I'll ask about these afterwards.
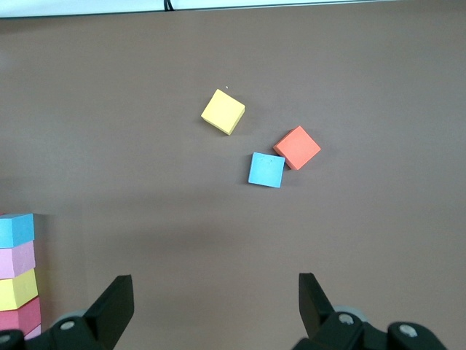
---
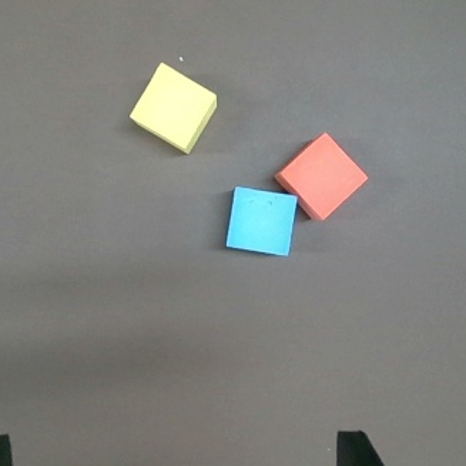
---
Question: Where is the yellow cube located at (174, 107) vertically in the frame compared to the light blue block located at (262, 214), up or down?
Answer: up

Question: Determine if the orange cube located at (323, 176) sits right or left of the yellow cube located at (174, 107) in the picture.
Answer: right

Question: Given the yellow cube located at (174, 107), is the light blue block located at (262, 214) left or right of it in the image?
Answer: right

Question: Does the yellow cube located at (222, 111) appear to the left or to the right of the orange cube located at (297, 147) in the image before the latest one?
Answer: left

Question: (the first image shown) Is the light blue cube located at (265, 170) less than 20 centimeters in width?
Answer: yes

